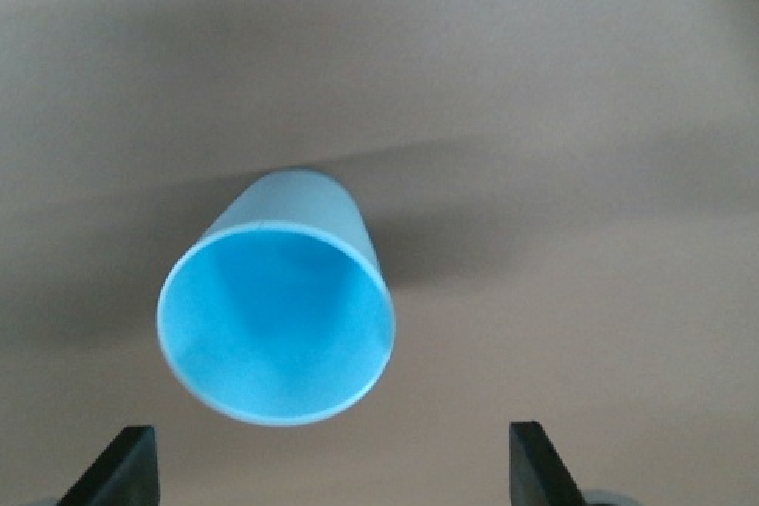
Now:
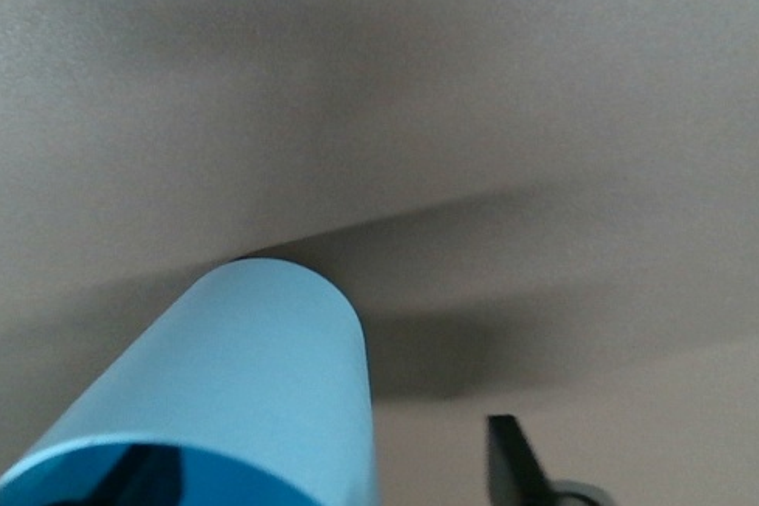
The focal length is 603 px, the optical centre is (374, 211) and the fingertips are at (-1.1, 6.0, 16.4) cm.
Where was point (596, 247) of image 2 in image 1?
[514, 172]
